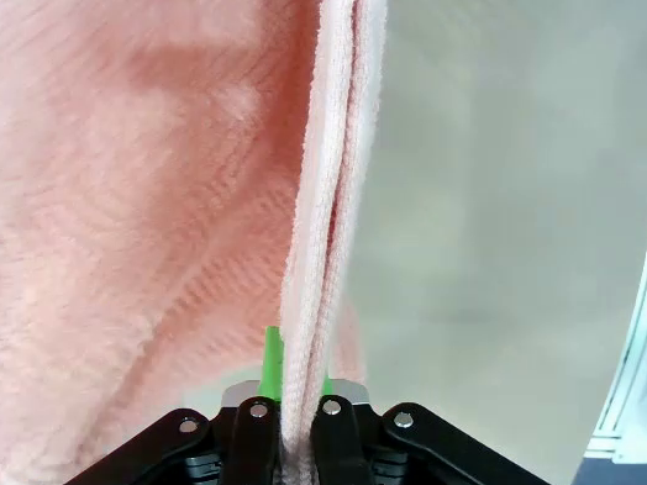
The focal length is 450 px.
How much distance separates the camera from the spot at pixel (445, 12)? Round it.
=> The spot at pixel (445, 12) sits about 45 cm away.
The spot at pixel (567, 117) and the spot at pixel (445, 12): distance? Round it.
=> About 18 cm, straight-line.
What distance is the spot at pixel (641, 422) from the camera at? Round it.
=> Estimated at 59 cm.
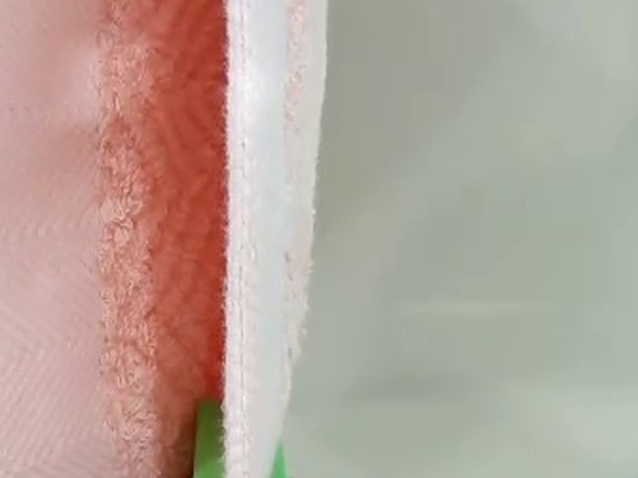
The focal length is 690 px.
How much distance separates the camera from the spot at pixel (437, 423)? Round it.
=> The spot at pixel (437, 423) sits about 51 cm away.
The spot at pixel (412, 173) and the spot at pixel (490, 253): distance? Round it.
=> About 8 cm, straight-line.
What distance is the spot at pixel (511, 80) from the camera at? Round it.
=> Estimated at 46 cm.
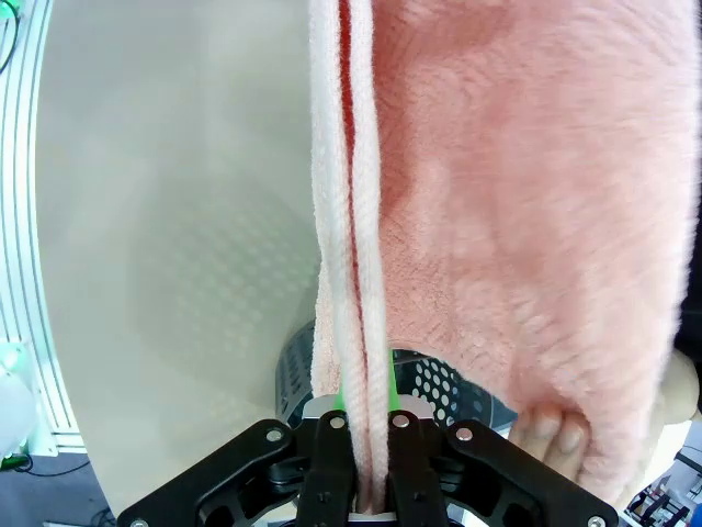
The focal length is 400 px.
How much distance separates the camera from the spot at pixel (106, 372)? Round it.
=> The spot at pixel (106, 372) sits about 46 cm away.
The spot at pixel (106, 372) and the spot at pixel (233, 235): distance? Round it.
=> About 26 cm, straight-line.
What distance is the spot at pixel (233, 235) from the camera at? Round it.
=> Estimated at 48 cm.
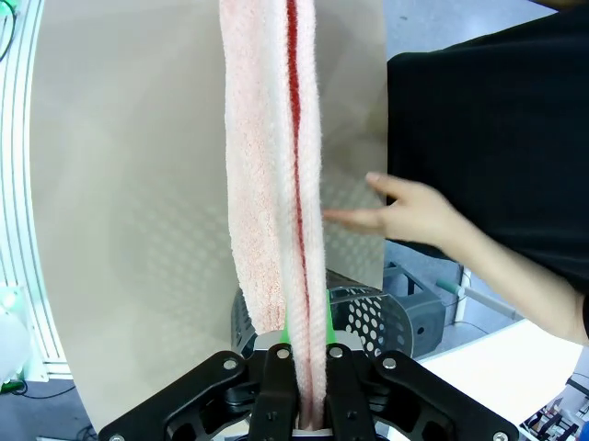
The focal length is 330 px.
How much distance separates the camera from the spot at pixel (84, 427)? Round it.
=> The spot at pixel (84, 427) sits about 134 cm away.
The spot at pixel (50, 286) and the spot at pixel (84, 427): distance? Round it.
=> About 159 cm, straight-line.
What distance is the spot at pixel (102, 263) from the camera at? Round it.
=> Estimated at 45 cm.
